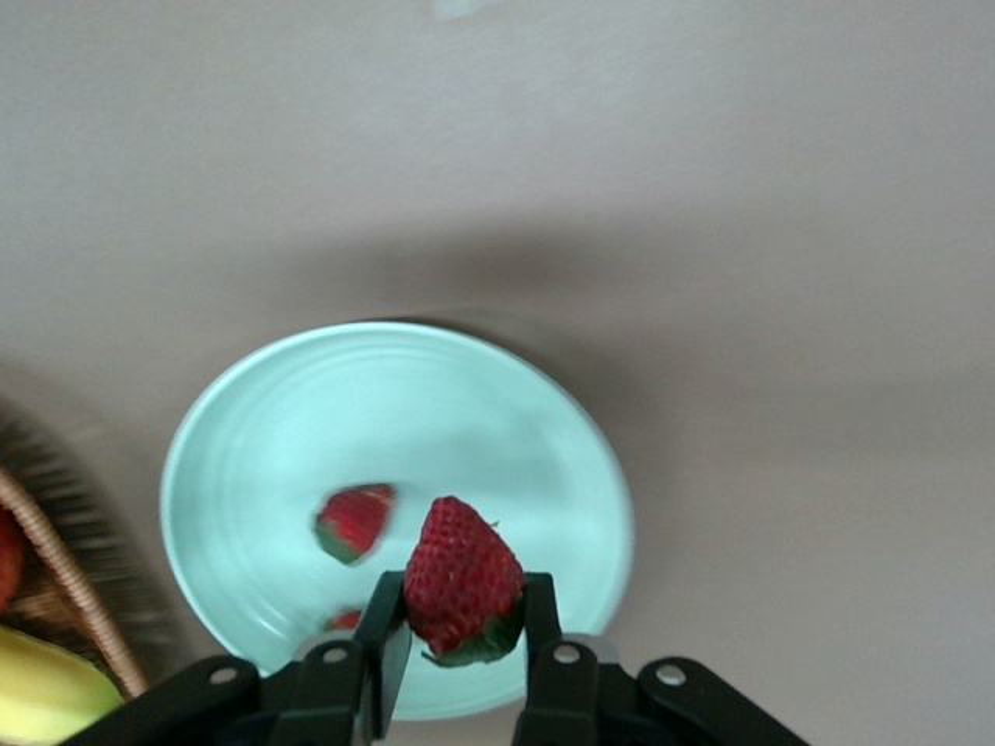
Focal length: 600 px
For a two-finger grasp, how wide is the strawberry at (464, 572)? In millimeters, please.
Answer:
About 29 mm across.
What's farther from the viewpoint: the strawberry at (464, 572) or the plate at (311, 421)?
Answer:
The plate is more distant.
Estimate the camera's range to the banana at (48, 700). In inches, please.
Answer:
Roughly 10.3 in from the viewpoint.
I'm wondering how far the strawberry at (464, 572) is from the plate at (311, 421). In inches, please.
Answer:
Roughly 5.5 in in a straight line.
